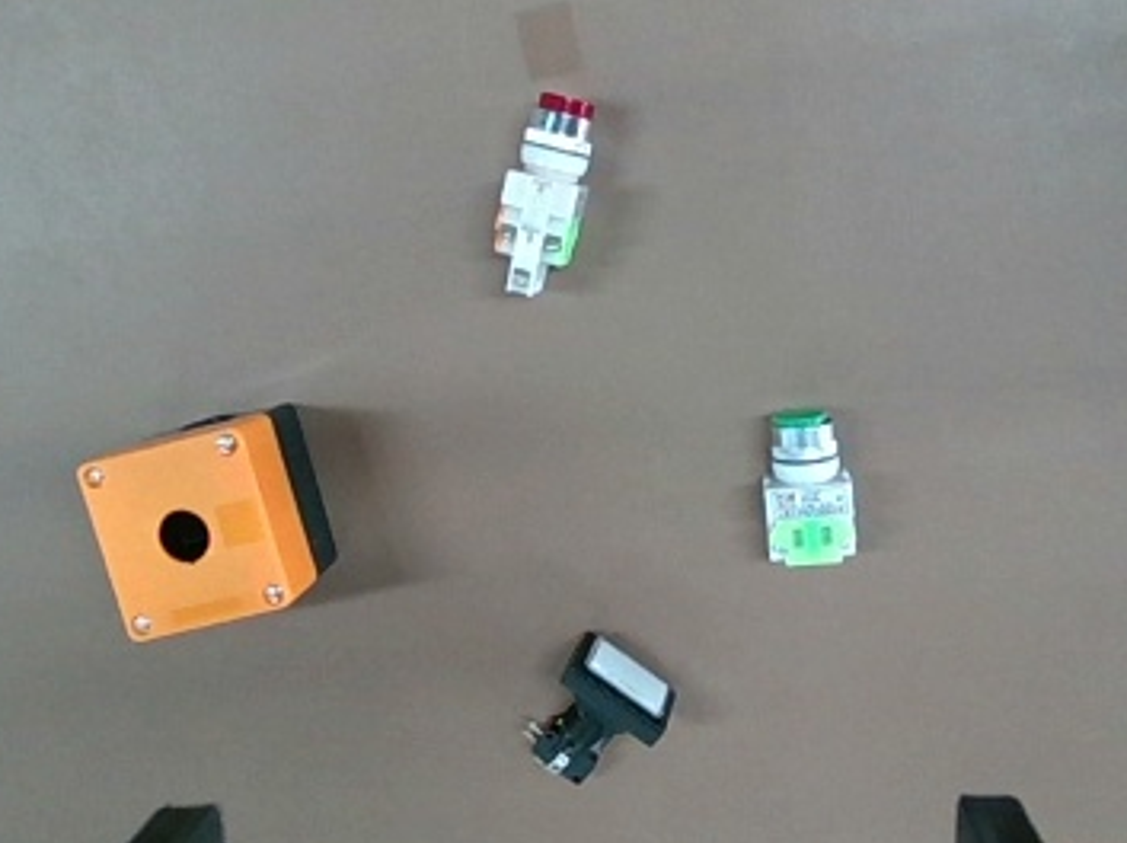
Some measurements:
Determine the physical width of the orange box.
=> 9.0 cm
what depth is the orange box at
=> 49.3 cm
